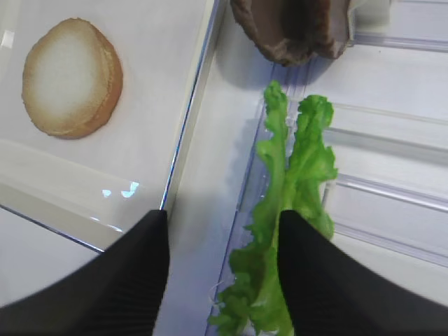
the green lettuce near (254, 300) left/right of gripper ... Right.
